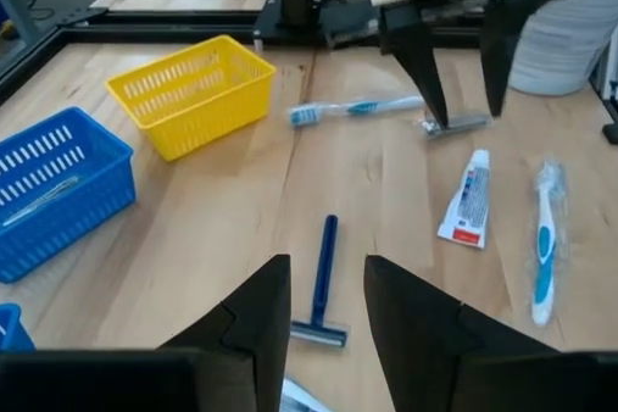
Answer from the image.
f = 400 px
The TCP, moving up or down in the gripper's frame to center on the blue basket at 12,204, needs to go 69mm down.
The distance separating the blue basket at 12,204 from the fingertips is 384mm.
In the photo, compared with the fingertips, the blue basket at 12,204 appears higher.
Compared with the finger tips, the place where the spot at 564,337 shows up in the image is lower.
